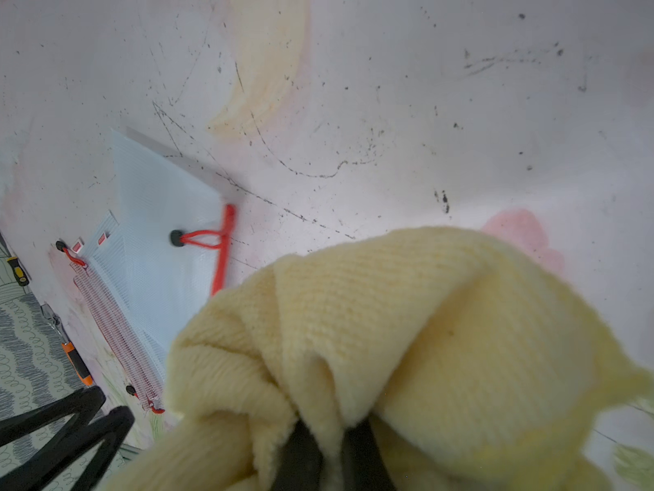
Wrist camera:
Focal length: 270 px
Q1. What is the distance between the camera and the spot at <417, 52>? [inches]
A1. 5.6 inches.

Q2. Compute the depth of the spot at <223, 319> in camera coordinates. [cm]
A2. 8.6 centimeters.

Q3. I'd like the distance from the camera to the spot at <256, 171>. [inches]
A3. 8.3 inches.

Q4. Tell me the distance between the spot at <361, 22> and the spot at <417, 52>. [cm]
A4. 3.5 centimeters.

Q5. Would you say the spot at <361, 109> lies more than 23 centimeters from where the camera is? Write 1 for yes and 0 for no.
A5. 0

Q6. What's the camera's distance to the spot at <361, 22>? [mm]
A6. 149 millimeters.

